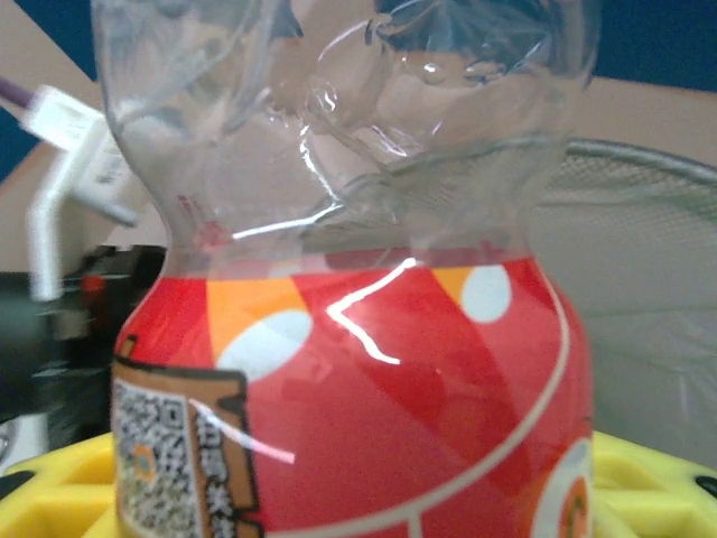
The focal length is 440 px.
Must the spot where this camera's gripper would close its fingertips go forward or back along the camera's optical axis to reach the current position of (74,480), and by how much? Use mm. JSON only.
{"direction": "back", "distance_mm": 30}

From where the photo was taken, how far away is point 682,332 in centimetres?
19.7

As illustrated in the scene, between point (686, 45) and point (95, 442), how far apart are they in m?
0.43

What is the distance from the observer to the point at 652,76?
360 millimetres

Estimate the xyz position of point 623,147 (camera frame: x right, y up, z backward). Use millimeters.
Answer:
(108, 49, -177)

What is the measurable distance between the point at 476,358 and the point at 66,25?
0.74 m

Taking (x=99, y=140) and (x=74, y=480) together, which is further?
(x=99, y=140)

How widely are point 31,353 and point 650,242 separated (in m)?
0.24

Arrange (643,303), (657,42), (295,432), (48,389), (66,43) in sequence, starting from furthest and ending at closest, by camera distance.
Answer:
1. (66,43)
2. (657,42)
3. (643,303)
4. (48,389)
5. (295,432)

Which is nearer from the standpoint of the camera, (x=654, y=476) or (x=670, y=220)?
(x=654, y=476)

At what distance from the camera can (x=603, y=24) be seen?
0.34m

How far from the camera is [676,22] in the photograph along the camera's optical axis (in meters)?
0.32

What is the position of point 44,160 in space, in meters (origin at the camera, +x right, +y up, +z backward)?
(-0.437, 0.151, -0.610)

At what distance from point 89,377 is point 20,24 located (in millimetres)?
609

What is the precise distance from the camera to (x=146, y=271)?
205mm

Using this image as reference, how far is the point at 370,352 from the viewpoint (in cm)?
3.7

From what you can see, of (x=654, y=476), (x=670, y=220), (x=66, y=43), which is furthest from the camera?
(x=66, y=43)

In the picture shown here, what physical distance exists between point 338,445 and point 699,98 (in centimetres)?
45.4

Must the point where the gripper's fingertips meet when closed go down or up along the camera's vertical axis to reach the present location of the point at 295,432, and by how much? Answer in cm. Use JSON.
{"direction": "up", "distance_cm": 2.1}

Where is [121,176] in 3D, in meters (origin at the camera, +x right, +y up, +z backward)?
(-0.085, 0.033, -0.158)

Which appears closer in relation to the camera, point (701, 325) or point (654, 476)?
point (654, 476)

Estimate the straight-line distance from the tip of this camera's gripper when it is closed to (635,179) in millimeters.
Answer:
156

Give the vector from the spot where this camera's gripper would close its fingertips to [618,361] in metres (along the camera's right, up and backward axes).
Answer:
(0.132, -0.013, -0.128)

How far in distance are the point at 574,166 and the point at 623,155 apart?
0.02 metres

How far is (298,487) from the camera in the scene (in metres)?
0.03

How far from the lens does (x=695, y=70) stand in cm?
33.9

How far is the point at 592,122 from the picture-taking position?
0.43 meters
